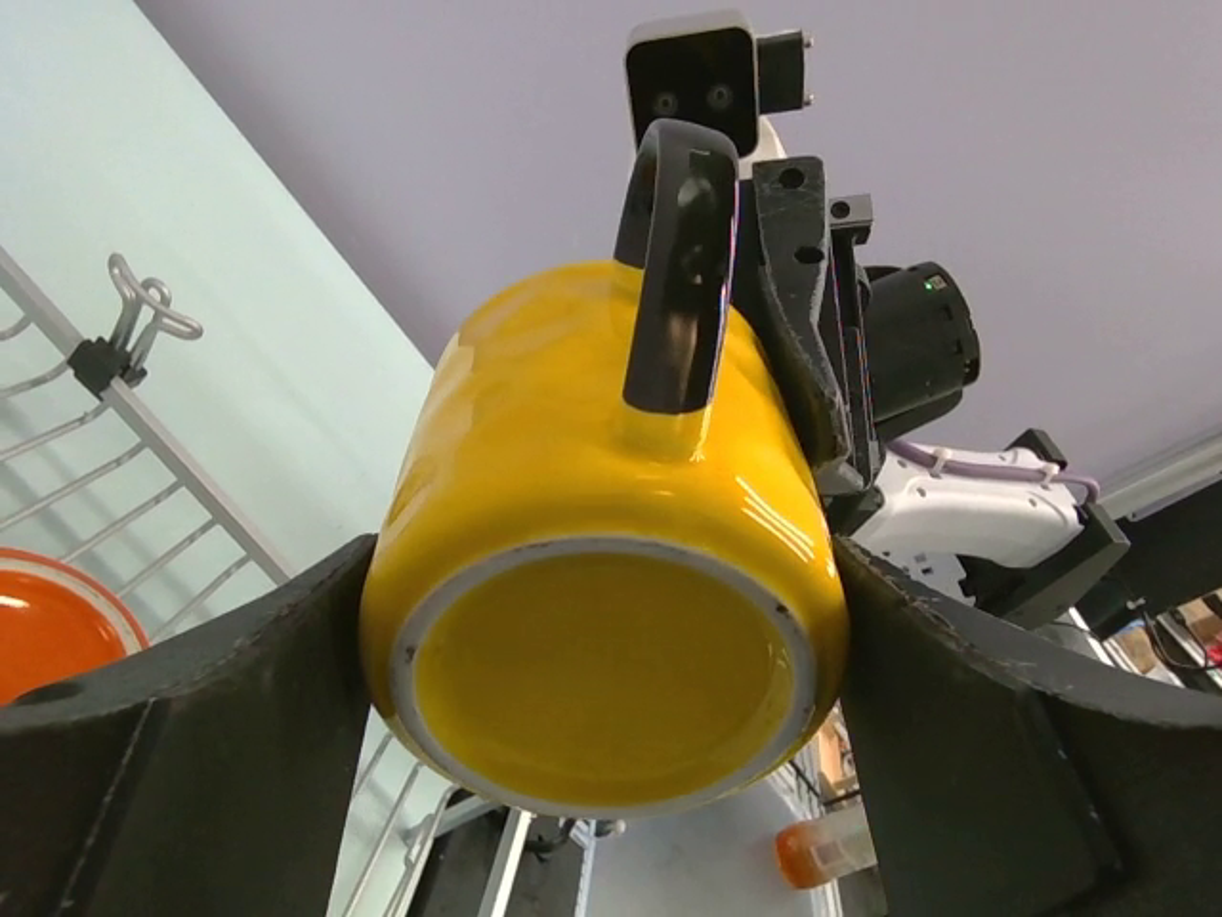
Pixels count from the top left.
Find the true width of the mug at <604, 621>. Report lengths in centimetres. Around 7.7 centimeters, I'd say.
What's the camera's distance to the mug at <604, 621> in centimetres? Roughly 11.8 centimeters.
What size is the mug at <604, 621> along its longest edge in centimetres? Around 10.7 centimeters, longest side.
